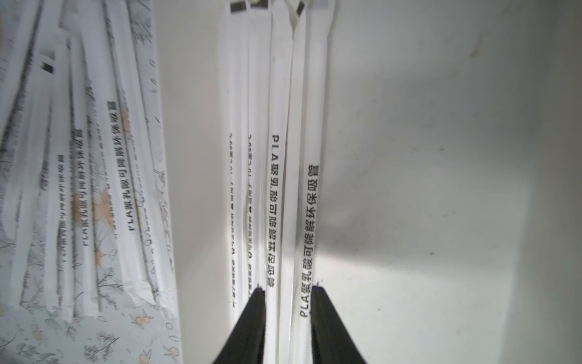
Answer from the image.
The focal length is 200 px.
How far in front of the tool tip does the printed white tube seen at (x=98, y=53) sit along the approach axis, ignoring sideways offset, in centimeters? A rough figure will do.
Estimated 11 centimeters.
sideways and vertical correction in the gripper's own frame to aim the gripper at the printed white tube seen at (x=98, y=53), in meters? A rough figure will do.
Move the gripper 0.14 meters left and 0.10 meters up.
